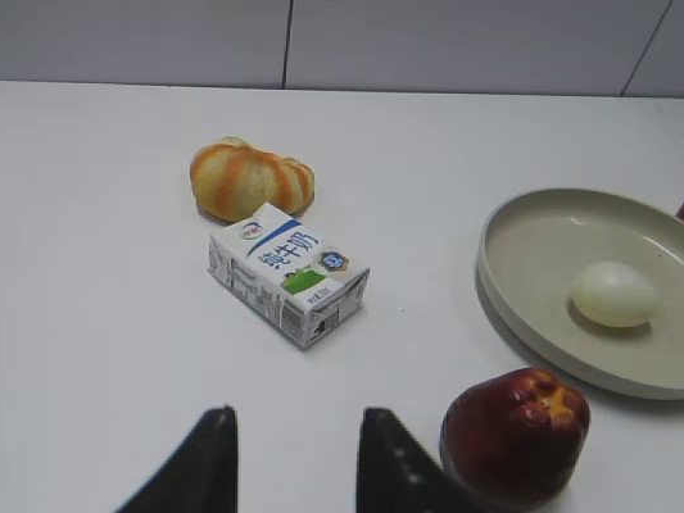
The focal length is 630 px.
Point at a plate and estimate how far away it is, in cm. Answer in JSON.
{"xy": [542, 236], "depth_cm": 51.1}
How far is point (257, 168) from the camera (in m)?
0.489
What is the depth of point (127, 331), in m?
0.432
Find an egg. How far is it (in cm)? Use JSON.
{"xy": [612, 294], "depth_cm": 42.8}
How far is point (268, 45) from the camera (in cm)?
64.5
